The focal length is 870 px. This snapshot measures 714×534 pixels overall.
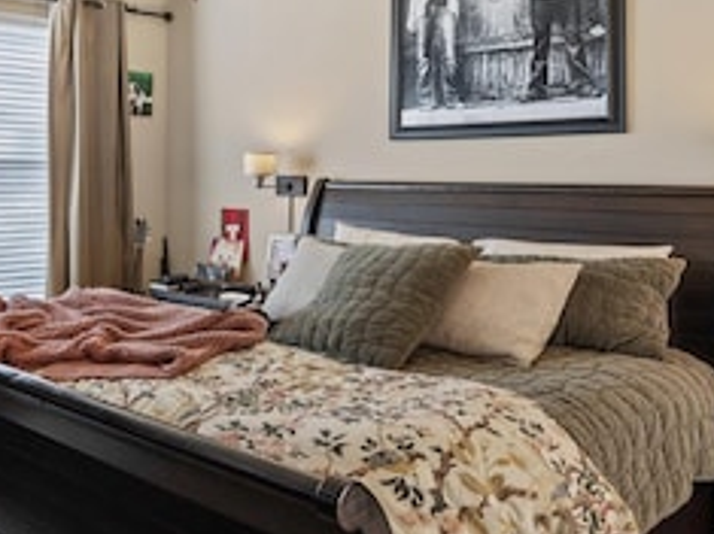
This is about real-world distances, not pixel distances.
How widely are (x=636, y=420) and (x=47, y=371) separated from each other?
63.2 inches

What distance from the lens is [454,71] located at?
393cm

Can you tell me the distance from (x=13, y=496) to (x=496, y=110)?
8.23ft

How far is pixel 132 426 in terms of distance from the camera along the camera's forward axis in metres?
1.93

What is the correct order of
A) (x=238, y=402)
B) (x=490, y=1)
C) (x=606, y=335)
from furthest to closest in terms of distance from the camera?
1. (x=490, y=1)
2. (x=606, y=335)
3. (x=238, y=402)

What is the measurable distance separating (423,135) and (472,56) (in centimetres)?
42

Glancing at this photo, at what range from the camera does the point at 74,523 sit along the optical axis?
2.18 metres

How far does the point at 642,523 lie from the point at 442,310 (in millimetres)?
815

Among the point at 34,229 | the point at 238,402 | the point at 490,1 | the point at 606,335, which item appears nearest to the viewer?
the point at 238,402

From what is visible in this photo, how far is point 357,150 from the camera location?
434cm

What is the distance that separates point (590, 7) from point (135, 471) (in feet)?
8.56

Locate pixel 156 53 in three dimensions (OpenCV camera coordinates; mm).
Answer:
(-1246, -1328, 5132)

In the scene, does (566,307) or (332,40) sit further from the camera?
(332,40)

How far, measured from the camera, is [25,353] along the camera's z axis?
2355 mm

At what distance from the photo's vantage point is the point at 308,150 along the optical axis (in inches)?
179

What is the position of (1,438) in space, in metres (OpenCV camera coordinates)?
(-1.01, 0.49, 2.37)

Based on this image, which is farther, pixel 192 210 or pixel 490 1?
pixel 192 210

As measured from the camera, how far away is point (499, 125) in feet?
12.6

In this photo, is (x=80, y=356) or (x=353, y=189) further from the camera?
(x=353, y=189)

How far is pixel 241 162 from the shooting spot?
16.0 ft

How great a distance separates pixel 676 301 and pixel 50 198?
3.10m

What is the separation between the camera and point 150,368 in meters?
2.37

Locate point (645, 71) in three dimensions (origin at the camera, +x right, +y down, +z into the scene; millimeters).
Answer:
(1065, -760, 3500)
